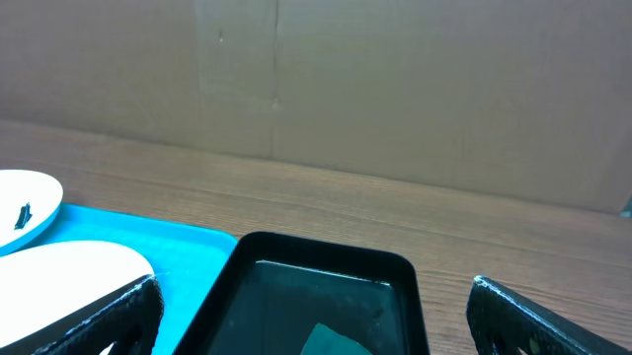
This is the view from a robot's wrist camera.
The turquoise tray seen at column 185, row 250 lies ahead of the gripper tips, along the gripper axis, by 9.3 in.
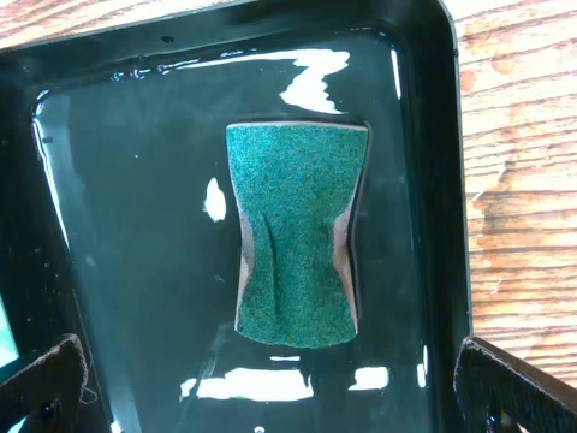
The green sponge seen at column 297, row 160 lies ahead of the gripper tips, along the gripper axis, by 2.9 in.
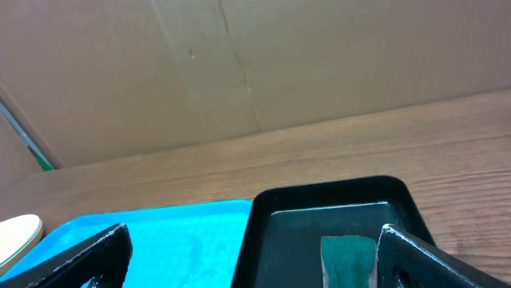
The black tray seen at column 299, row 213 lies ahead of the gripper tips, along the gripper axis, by 8.5 in.
